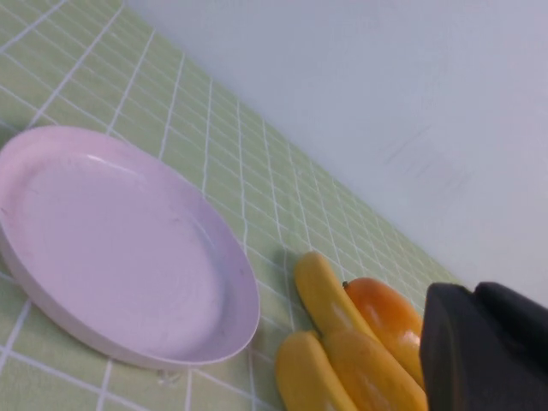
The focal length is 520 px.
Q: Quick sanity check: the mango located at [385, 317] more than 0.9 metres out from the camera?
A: No.
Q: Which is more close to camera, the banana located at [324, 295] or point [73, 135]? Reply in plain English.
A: Point [73, 135], it seems.
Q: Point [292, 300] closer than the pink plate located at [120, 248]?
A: No.
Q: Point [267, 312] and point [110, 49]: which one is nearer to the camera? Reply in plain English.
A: Point [267, 312] is the nearer one.
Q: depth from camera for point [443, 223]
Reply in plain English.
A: Looks like 0.862 metres.
